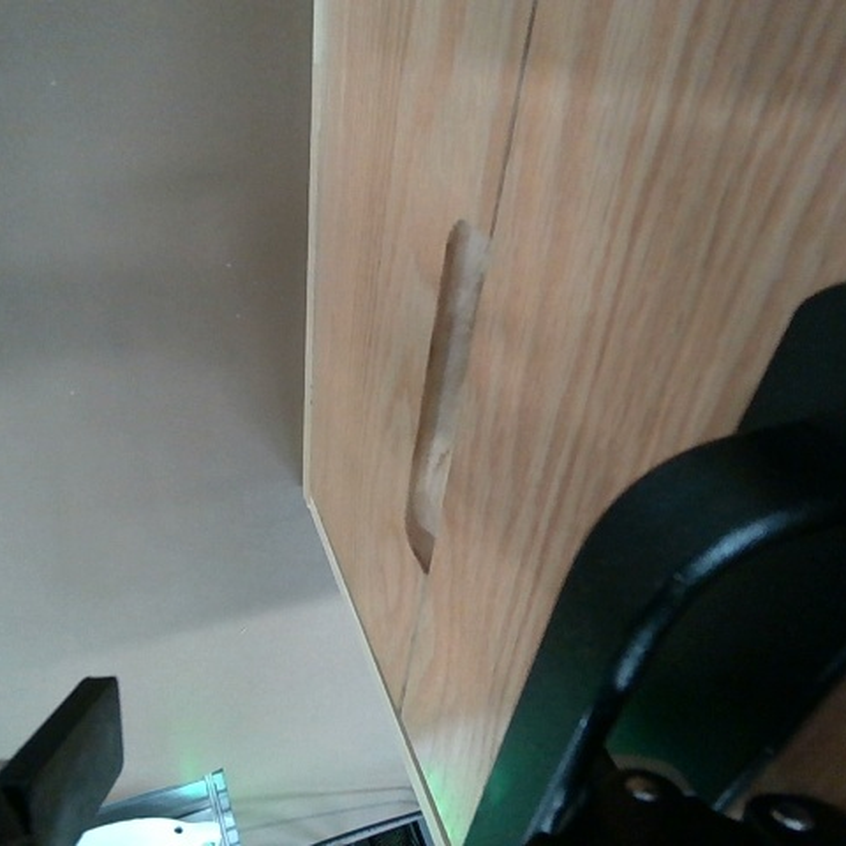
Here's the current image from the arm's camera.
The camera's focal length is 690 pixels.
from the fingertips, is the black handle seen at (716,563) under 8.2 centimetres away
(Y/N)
N.
